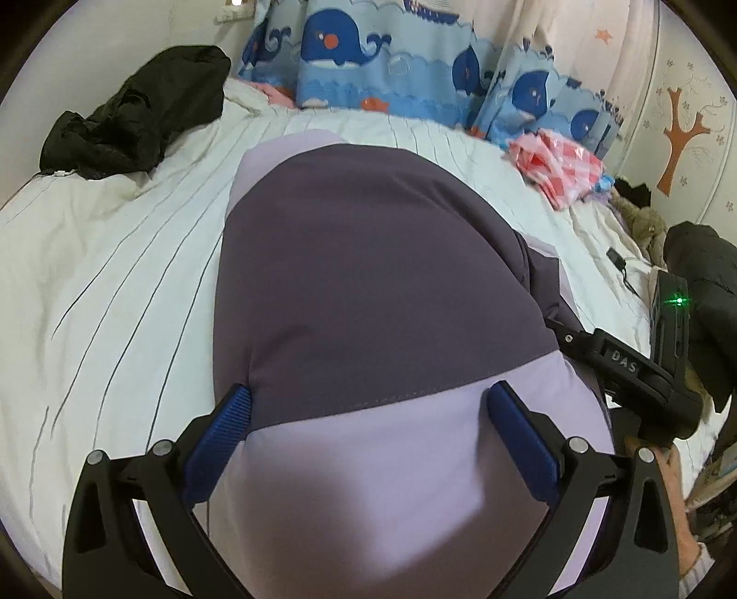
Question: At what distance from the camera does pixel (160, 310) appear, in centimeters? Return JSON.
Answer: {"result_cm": 24.1}

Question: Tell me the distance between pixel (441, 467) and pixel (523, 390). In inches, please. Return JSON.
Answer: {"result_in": 2.1}

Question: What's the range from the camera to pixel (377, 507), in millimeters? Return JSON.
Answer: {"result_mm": 80}

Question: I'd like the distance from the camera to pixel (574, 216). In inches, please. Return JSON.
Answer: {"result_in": 25.2}

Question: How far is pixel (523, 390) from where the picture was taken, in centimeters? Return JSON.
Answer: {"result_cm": 11.2}

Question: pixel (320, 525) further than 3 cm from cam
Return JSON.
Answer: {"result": true}

